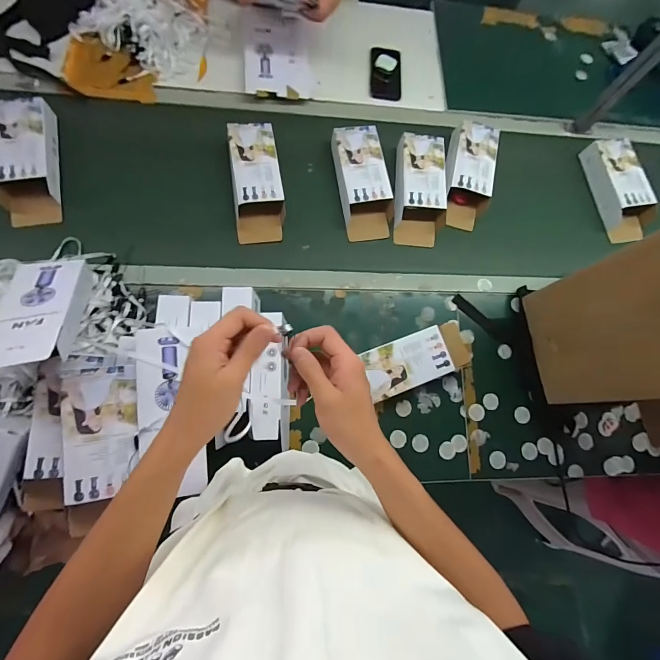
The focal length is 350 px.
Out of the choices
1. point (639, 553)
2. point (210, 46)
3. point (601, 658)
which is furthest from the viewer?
point (601, 658)

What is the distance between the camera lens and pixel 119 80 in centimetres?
78.3

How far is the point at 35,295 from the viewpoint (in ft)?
1.768

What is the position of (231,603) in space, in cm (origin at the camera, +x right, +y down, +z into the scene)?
(-6.8, 18.9, 24.1)

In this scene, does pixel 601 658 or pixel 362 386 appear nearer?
pixel 362 386

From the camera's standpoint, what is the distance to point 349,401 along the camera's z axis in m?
0.313

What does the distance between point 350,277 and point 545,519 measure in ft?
3.838

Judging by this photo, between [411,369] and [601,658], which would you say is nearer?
[411,369]

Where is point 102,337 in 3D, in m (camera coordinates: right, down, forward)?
(-0.402, 0.014, 0.616)

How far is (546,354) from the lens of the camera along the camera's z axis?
660mm

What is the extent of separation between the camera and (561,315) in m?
0.620

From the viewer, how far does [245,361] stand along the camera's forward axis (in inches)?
12.26

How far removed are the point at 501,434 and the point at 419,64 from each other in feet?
3.076

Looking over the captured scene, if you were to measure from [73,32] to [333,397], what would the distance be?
1.034 meters

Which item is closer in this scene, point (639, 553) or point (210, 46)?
point (210, 46)

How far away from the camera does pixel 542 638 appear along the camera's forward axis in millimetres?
1327

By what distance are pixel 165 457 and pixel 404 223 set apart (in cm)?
66.6

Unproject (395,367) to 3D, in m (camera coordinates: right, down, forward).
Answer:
(0.126, 0.073, 0.677)

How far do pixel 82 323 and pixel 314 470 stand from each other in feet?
1.540

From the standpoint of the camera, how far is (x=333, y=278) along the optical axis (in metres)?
0.746

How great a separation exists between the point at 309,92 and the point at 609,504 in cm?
131.8

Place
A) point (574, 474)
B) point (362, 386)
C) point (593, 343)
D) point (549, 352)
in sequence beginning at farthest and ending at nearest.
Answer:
point (574, 474) > point (549, 352) > point (593, 343) > point (362, 386)

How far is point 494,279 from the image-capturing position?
784mm
